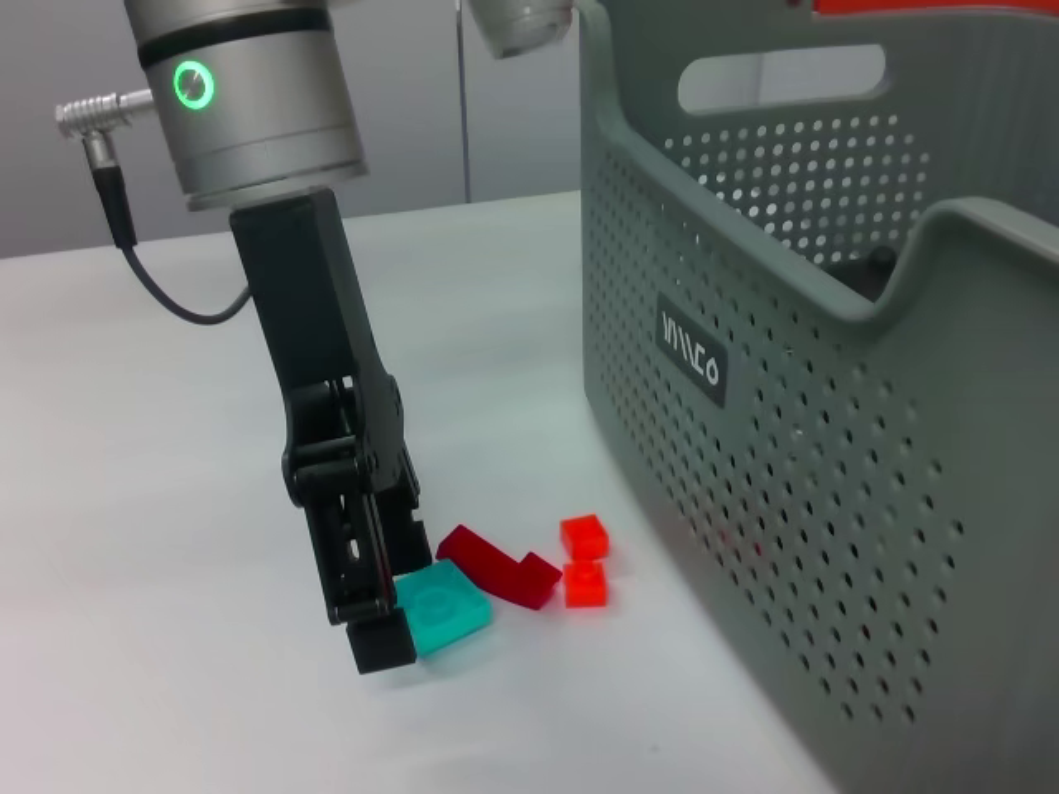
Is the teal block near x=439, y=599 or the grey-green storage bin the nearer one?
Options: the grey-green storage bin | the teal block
the grey-green storage bin
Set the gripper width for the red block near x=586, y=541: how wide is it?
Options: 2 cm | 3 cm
2 cm
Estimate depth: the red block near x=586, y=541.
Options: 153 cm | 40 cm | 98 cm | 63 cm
40 cm
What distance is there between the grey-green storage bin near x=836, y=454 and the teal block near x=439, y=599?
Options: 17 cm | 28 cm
17 cm
